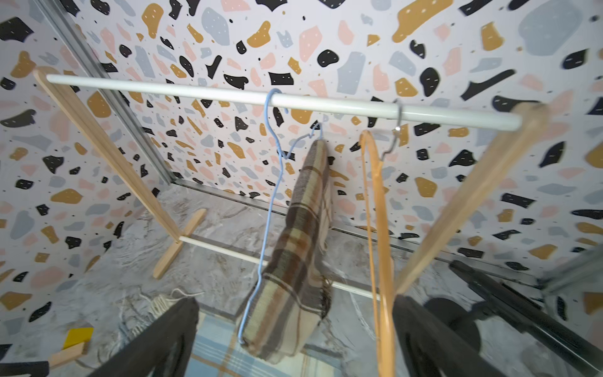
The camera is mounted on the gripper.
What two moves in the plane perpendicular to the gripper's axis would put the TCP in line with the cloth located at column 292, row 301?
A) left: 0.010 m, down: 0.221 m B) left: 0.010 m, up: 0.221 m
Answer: A) left: 0.010 m, down: 0.221 m
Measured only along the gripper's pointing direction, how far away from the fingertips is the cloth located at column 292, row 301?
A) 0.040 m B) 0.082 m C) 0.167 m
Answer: C) 0.167 m
